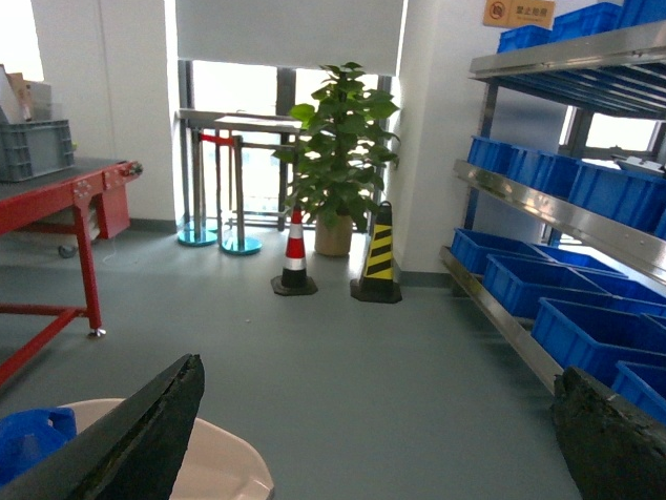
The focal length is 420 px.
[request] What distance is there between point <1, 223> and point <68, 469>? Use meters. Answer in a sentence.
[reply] The distance from point <1, 223> to point <68, 469> is 1.78 m.
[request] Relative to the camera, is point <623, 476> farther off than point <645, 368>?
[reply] no
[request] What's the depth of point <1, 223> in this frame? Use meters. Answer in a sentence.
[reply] The range from the camera to point <1, 223> is 1.46 m.
